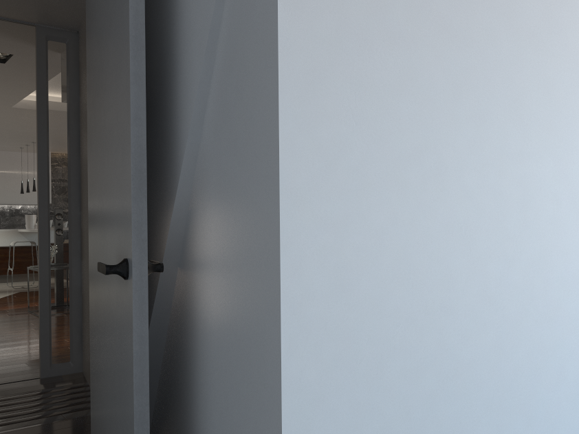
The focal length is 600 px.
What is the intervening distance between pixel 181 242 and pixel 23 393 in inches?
110

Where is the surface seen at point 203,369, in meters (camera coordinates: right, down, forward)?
(-0.24, 0.42, 1.70)

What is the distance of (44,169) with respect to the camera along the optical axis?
14.7 feet

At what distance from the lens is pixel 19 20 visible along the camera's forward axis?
440cm

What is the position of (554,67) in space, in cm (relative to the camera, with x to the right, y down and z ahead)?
(70, -39, 153)

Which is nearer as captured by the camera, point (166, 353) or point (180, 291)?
point (180, 291)

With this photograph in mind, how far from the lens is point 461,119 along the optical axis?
1395 millimetres

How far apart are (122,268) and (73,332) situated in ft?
10.4

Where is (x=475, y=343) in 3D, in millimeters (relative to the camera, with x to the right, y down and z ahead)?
(444, 302, 1407)

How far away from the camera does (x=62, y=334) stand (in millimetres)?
4557

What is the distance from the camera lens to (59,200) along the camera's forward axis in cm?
456

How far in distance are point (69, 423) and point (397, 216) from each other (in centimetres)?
279

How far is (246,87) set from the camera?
1364 millimetres

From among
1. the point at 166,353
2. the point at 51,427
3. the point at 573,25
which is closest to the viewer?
the point at 573,25

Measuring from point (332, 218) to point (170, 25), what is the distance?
0.91 metres

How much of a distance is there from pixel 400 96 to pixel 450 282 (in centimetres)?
44

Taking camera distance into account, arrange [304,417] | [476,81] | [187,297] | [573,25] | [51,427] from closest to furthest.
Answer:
[304,417] < [476,81] < [573,25] < [187,297] < [51,427]

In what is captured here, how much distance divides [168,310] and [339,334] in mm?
939

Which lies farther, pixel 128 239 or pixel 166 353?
pixel 166 353

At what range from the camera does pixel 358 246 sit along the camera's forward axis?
1270mm

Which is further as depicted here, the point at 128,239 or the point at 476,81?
the point at 128,239

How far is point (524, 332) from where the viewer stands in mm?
1477

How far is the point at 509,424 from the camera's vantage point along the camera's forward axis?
1452mm
